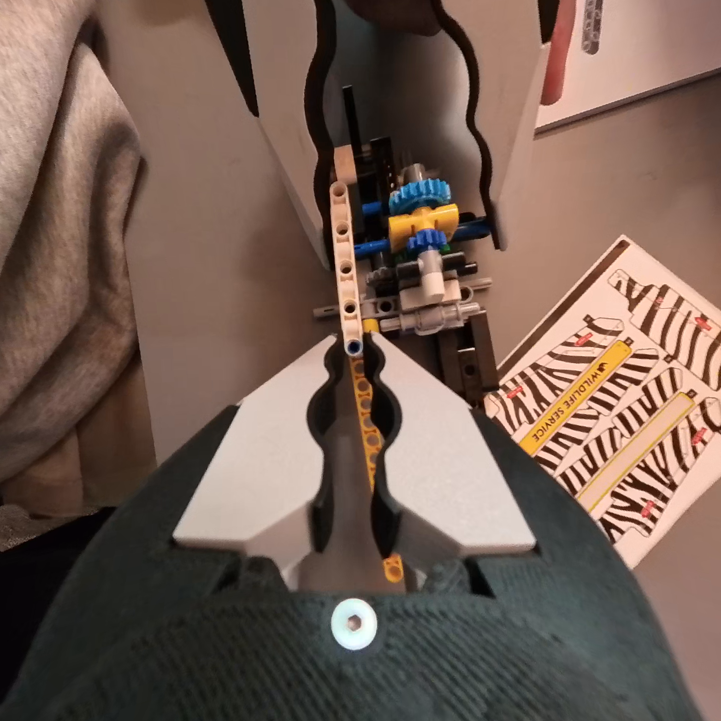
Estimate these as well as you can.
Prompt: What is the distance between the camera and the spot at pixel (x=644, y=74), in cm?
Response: 17.9 cm

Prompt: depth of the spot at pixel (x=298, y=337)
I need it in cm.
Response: 19.2 cm

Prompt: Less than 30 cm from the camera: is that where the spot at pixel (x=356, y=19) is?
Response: Yes

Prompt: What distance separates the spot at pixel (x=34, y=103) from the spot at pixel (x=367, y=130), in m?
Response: 0.145 m

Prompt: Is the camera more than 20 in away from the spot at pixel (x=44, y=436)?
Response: No

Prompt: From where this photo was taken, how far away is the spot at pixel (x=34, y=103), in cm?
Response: 15.5 cm

